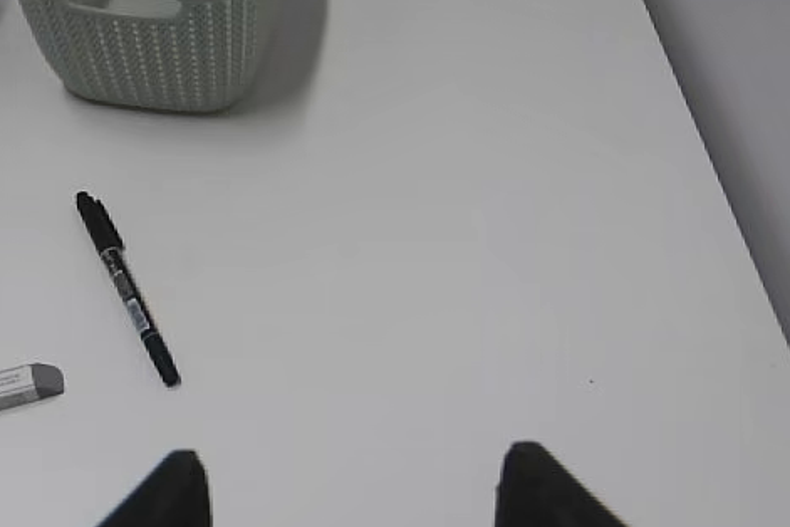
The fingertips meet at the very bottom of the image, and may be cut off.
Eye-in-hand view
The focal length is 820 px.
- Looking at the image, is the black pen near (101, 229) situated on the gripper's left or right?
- left
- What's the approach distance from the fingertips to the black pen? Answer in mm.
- 334 mm
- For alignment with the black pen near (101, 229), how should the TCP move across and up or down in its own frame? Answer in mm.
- 133 mm left, then 59 mm down
